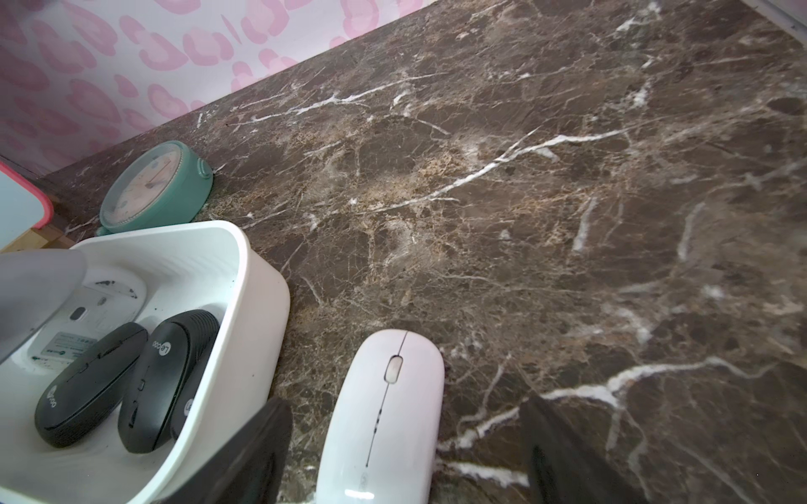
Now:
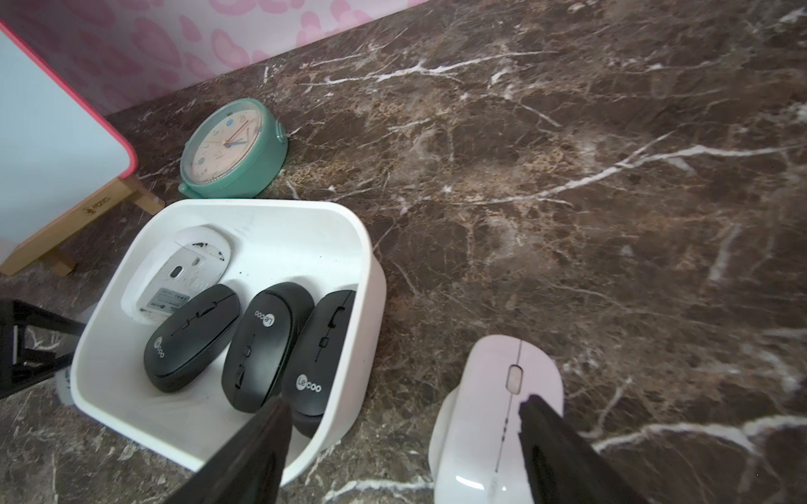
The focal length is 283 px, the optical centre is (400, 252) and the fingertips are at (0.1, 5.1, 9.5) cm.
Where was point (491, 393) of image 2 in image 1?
[369, 387]
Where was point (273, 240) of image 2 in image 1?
[184, 270]
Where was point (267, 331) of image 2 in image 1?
[162, 360]
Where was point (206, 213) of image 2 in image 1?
[107, 249]
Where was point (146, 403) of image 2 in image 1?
[35, 462]
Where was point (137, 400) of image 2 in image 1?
[25, 461]
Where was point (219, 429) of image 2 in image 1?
[114, 478]
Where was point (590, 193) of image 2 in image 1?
[474, 188]
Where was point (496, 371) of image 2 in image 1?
[377, 365]
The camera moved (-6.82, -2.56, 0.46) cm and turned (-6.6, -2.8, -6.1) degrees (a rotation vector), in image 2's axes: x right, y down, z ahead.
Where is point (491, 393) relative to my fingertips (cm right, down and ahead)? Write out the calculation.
In image 1: (369, 387)
Lens distortion: small
Corrected for the turn = (369, 387) rotated by (6.6, 2.8, 6.1) degrees = (372, 345)
Disparity in x = 372 - 491 = -119 px
Pixels from centre = 372 - 400 = -28 px
Depth = (focal length · move right - pixels from centre · move ahead) / disparity = (283 · (-6.82) - (-28) · 0.46) / (-119) = (-1930.06 - (-12.88)) / (-119) = -1917.18 / (-119) = 16.1 cm
Right of the camera ≈ 5.2 cm
Down from the camera ≈ 7.5 cm
From the fingertips = (right, down, depth) - fingertips = (5.2, 7.5, 16.1) - (0.1, 5.1, 9.5) = (5.1, 2.4, 6.6) cm
Would the fingertips close on that exact spot? no
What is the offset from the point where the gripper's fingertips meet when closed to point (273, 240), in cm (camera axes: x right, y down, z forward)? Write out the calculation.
In image 1: (184, 270)
Lens distortion: small
Corrected for the turn = (184, 270) rotated by (6.6, 2.8, 6.1) degrees = (205, 216)
Disparity in x = 205 - 273 = -68 px
Pixels from centre = 205 - 400 = -195 px
Depth = (focal length · move right - pixels from centre · move ahead) / disparity = (283 · (-6.82) - (-195) · 0.46) / (-68) = (-1930.06 - (-89.7)) / (-68) = -1840.36 / (-68) = 27.1 cm
Right of the camera = (x - centre x) · depth / focal length = (273 - 400) · 27.1 / 283 = -12.2 cm
Down from the camera = (y - centre y) · depth / focal length = (240 - 252) · 27.1 / 283 = -1.1 cm
From the fingertips = (right, down, depth) - fingertips = (-12.2, -1.1, 27.1) - (0.1, 5.1, 9.5) = (-12.3, -6.2, 17.6) cm
Would the fingertips close on that exact spot? no
